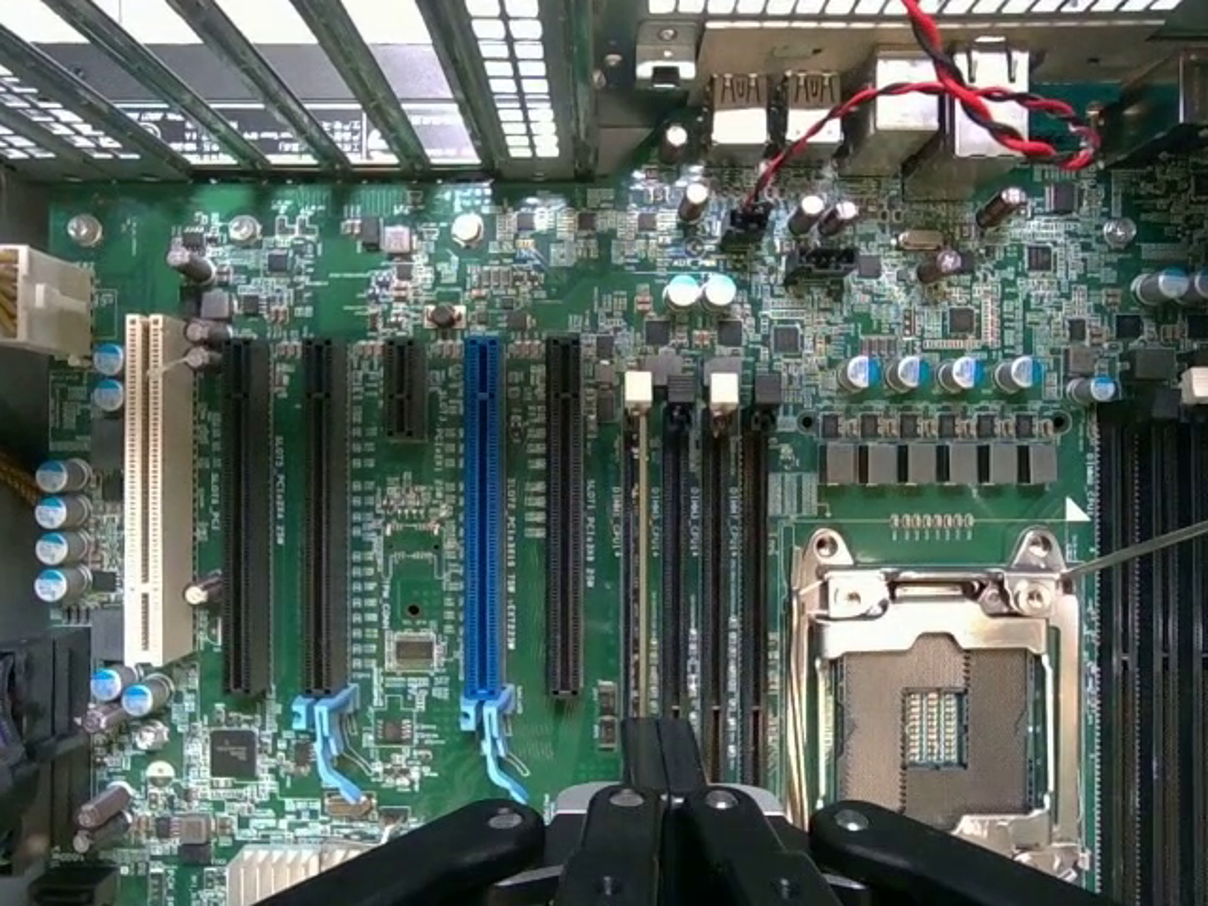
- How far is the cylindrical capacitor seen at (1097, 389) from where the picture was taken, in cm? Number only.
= 18.6
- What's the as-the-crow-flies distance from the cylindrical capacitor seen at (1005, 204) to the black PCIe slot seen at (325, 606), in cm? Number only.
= 19.8
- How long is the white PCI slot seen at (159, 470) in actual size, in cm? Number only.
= 8.5
